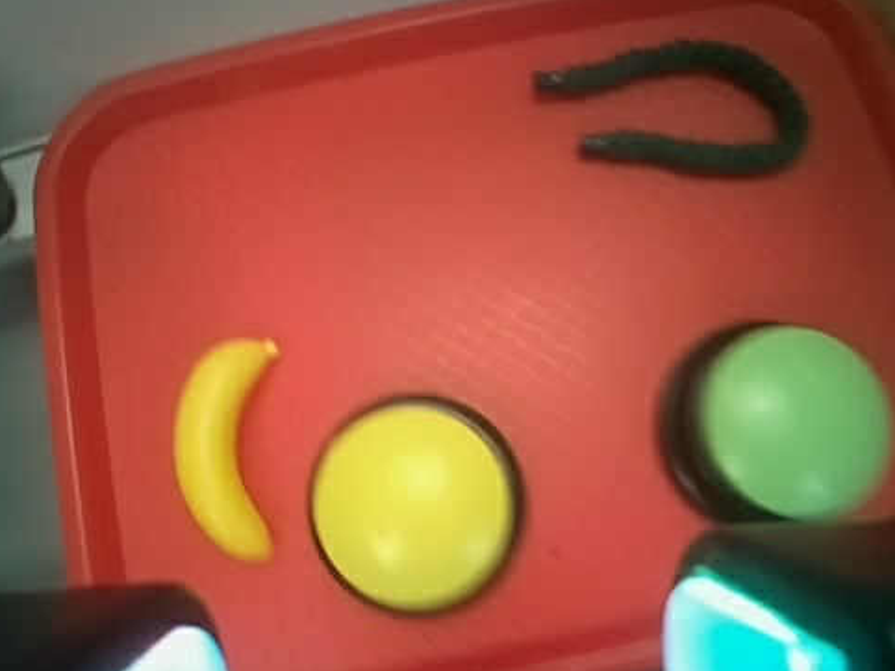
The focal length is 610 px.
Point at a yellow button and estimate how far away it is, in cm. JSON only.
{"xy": [414, 501], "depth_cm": 21.8}
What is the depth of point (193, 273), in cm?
26.7
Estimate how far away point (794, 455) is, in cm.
21.9
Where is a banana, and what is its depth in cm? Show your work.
Position in the image: (223, 445)
Edges: (220, 546), (227, 341)
Size in the image = √((227 − 220)² + (546 − 341)²) = 205 px
Real size ≈ 8.1 cm
Distance from the camera = focal length × real size / size in the image = 610 × 8.1 / 205 = 24.1 cm
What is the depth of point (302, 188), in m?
0.272
